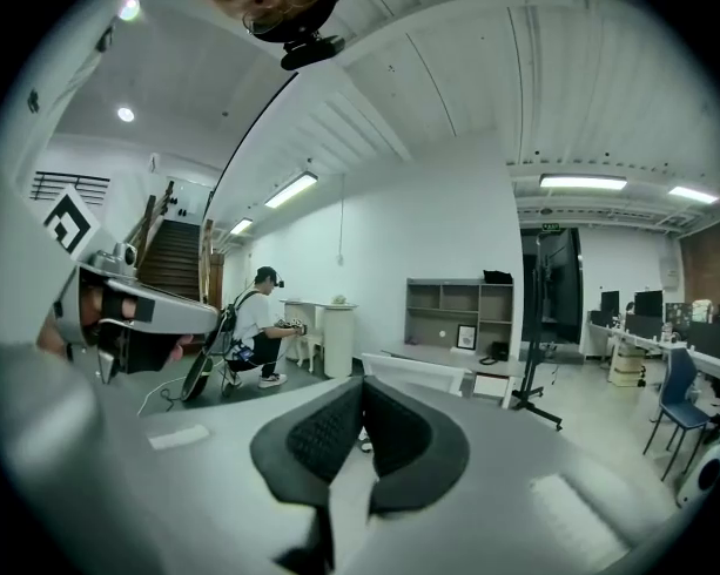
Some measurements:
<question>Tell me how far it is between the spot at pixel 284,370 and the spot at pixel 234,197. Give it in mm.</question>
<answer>3037mm.</answer>
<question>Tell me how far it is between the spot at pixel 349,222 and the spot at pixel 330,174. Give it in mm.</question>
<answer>889mm.</answer>
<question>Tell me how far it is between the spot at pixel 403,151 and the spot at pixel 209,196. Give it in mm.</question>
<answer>3520mm.</answer>
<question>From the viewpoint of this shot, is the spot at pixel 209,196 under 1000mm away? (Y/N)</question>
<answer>N.</answer>
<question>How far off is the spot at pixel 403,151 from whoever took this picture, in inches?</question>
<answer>61.6in.</answer>
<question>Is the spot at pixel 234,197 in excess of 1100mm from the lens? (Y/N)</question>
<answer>Y.</answer>
